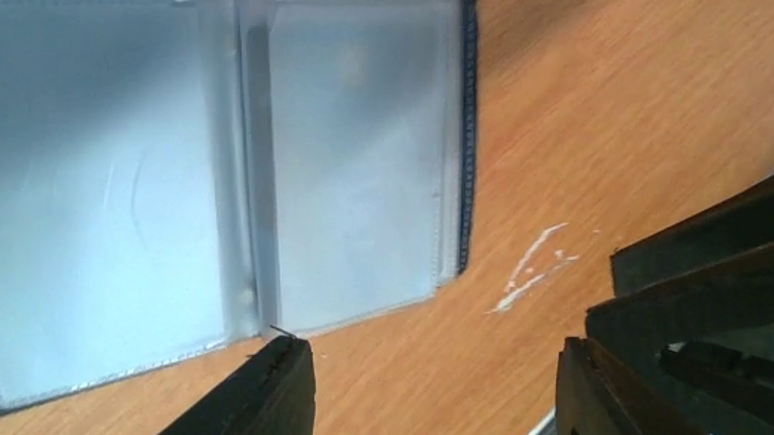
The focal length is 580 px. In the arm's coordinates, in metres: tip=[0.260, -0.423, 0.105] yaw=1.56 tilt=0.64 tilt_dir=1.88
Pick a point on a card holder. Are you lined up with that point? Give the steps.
Card holder: at (209, 161)
Spot straight below the gripper: (272, 226)
Error right in the image ≈ -0.014 m
Error up in the image ≈ 0.020 m
Image right, in the arm's axes = (cos(yaw), sin(yaw)) = (cos(1.56), sin(1.56)) = (0.011, 1.000)
Image up, in the arm's axes = (-sin(yaw), cos(yaw)) = (-1.000, 0.011)
Move = error right × image right + error up × image up = -0.014 × (0.011, 1.000) + 0.020 × (-1.000, 0.011) = (-0.020, -0.014) m
Target = tip + move = (0.260, -0.423) + (-0.020, -0.014) = (0.240, -0.437) m
Length of the move = √((-0.020)² + (-0.014)²) = 0.024 m
Lined up (within 0.02 m)? 0.024 ≥ 0.02, so no
